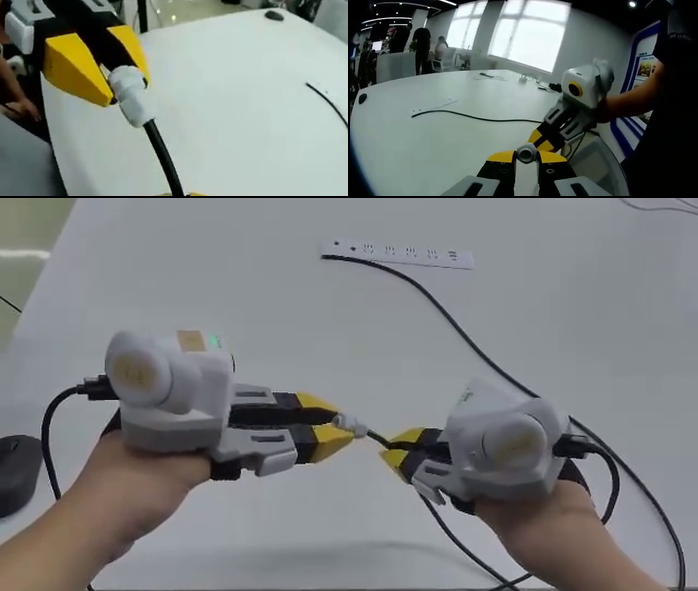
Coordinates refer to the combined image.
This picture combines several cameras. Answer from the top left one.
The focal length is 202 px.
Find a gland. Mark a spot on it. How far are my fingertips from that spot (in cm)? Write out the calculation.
Where the fingertips would meet: pixel (179, 189), depth ≈ 12.5 cm
Gland: pixel (130, 95), depth ≈ 9.8 cm
Forward = object depth − fingertip depth = 9.8 − 12.5 = -2.7 cm
Right of the fingertips ≈ -2.5 cm
Down from the fingertips ≈ -6.2 cm
Total distance = √(forward² + right² + down²) = √((-2.7)² + (-2.5)² + (-6.2)²) = 7.2 cm
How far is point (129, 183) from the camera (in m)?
0.266
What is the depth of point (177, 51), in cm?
53.5
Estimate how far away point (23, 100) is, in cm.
63.1
